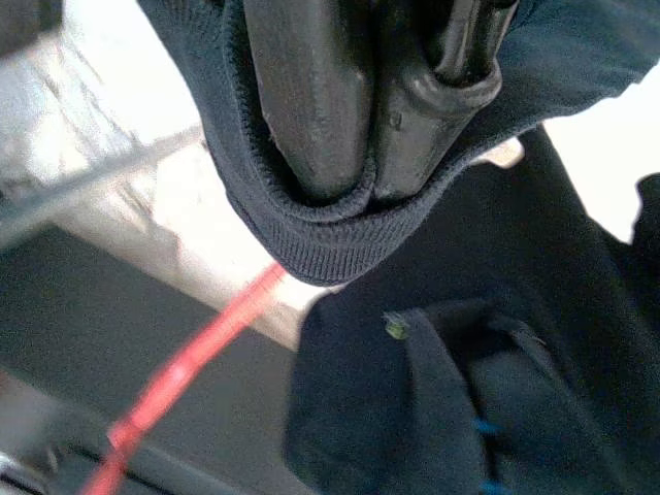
What's the camera's distance to pixel [242, 124] in metres? 0.069 m
I'd like to know which is nearer the camera: pixel [353, 136] or pixel [127, 64]. pixel [353, 136]
What is the distance between pixel [130, 111] and pixel [146, 130], measured point to point in metres? 0.052 m
Need depth of pixel [130, 111] from the camera. Measure in metres. 0.904 m
What's the range from the camera to pixel [146, 130] in metres? 0.914 m
Which is farther out, pixel [331, 144] or pixel [170, 200]? pixel [170, 200]
How long would a straight line from pixel [353, 136] to pixel [170, 200] be in metres? 0.981 m
Give the 3D distance separating pixel [331, 144] and pixel [242, 124]. Measure in metres. 0.017 m
